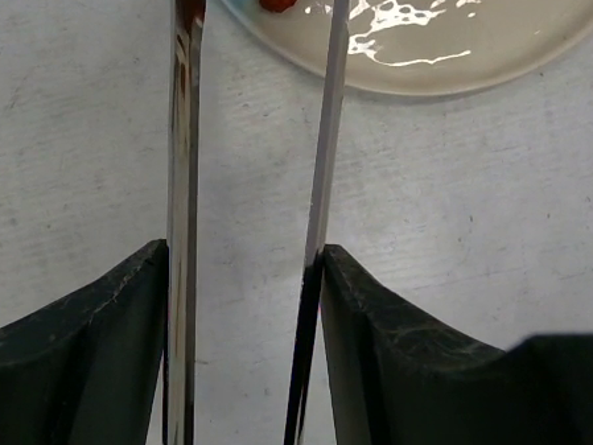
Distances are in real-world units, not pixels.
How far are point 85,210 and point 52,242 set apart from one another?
21 millimetres

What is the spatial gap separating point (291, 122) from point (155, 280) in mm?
119

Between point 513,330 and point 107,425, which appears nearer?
point 107,425

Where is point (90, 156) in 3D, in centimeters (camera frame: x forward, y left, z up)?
(22.1, 9.0, 2.9)

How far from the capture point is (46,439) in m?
0.066

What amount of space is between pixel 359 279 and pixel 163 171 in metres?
0.137

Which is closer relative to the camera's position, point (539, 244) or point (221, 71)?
point (221, 71)

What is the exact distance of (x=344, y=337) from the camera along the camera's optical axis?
10.5 cm

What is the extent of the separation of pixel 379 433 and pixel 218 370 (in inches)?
6.88

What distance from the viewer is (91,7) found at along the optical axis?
21.1 centimetres

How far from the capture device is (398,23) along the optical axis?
0.214 metres

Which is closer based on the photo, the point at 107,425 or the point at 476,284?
the point at 107,425

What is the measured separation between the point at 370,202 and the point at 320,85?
2.20 inches

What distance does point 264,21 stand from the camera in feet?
0.684

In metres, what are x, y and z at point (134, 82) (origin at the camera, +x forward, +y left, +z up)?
(0.217, 0.070, 0.060)

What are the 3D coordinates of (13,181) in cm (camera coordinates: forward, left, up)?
(22.0, 12.5, 1.8)

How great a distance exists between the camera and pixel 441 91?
0.702ft

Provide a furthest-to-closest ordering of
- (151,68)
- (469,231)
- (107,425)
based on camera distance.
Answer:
(469,231) > (151,68) > (107,425)

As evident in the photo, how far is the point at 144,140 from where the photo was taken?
0.221 meters

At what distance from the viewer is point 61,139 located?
218 millimetres

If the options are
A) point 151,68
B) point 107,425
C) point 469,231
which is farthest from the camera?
point 469,231

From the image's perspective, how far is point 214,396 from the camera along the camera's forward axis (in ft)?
0.789

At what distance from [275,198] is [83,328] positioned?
151 mm
